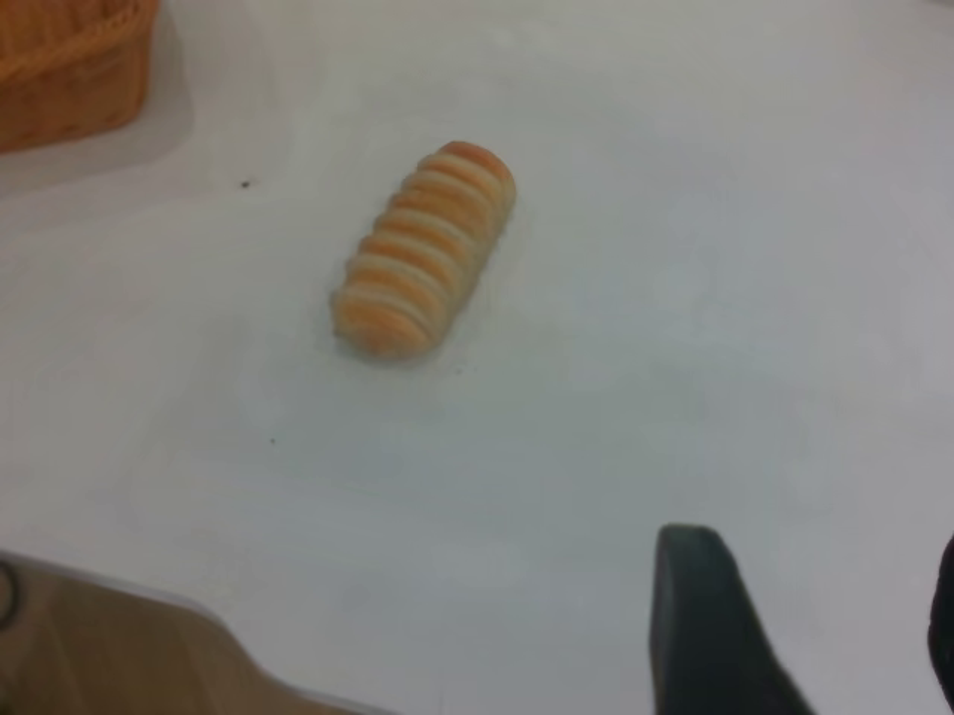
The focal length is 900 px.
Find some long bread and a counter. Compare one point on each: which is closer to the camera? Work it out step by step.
Long bread: pixel (421, 250), depth ≈ 47.7 cm
Counter: pixel (714, 298), depth ≈ 52.9 cm
Comparison: 47.7 < 52.9
Answer: long bread
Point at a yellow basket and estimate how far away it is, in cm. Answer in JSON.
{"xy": [67, 67], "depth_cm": 48.6}
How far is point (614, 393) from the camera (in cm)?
49.1
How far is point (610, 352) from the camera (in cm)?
50.5
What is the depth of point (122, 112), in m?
0.55
